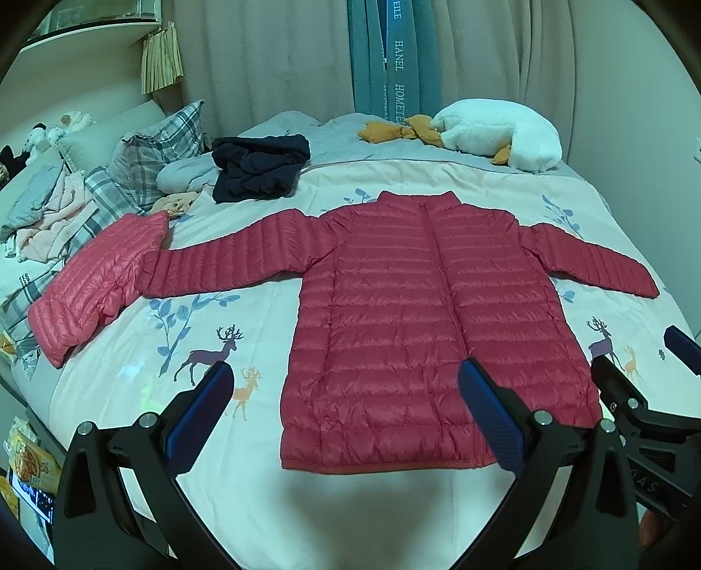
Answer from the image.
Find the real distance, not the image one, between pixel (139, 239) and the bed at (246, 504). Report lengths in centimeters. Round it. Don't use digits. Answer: sixty-two centimetres
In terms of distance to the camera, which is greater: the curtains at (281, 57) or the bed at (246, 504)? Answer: the curtains
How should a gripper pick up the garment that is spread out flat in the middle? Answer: Pinch the fabric gently at an edge and lift slowly, so the thin quilted shell doesn't snag or tear.
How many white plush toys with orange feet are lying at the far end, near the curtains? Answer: There is one white plush toy there.
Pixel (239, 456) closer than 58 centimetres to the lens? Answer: yes
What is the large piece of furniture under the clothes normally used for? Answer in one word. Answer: Sleeping
